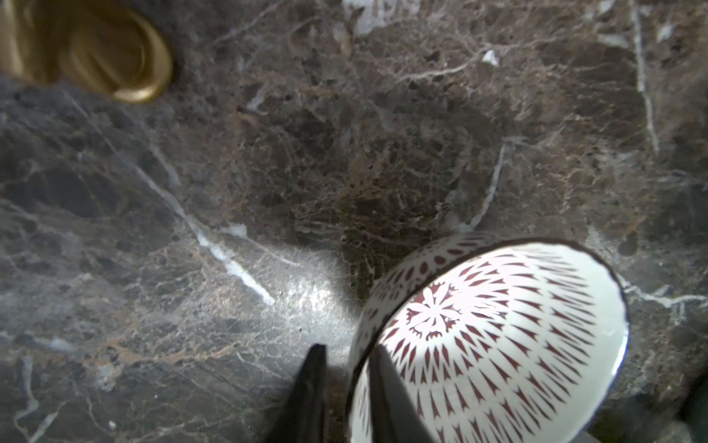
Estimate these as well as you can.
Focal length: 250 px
<question>How far forward along the approach axis does the pale patterned bowl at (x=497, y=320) sit relative to the gripper's fingertips?
[A] 4.8 centimetres
[B] 2.7 centimetres</question>
<answer>B</answer>
<question>How far forward along the approach axis does the small gold chess knight sit relative to the gripper's fingertips?
[A] 3.0 centimetres
[B] 1.9 centimetres</question>
<answer>B</answer>
<question>From the gripper's perspective, how far above or below its aim is the small gold chess knight?
[A] up: 9.7 centimetres
[B] down: 9.7 centimetres</question>
<answer>A</answer>
<question>Gripper needs to go left or right to reach the pale patterned bowl?
[A] right
[B] left</question>
<answer>A</answer>
